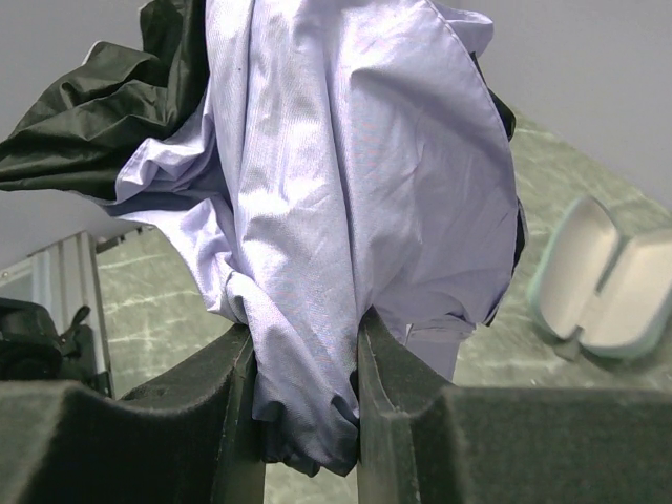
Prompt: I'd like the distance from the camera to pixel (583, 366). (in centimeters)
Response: Approximately 46.3 centimeters.

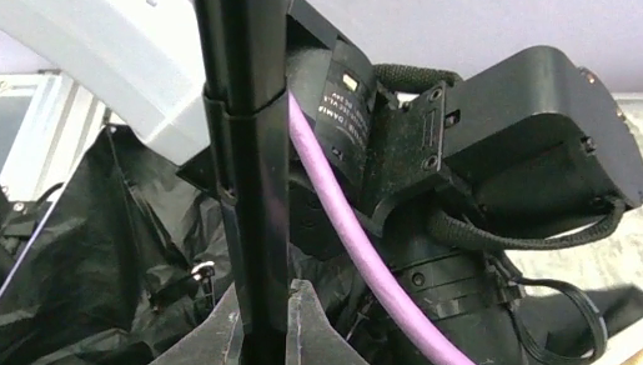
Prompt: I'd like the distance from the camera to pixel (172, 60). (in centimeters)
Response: Approximately 17.8 centimeters.

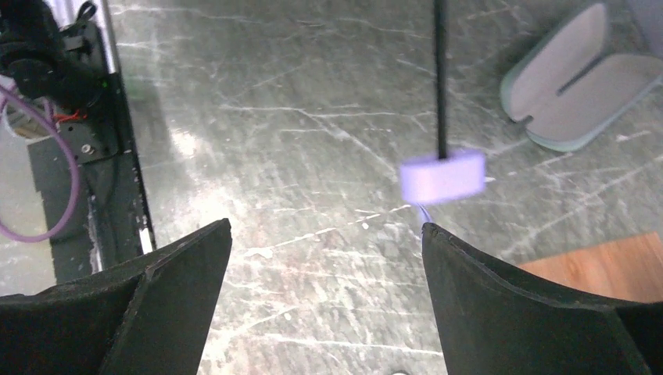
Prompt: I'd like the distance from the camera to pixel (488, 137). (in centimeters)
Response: Approximately 44.3 centimeters.

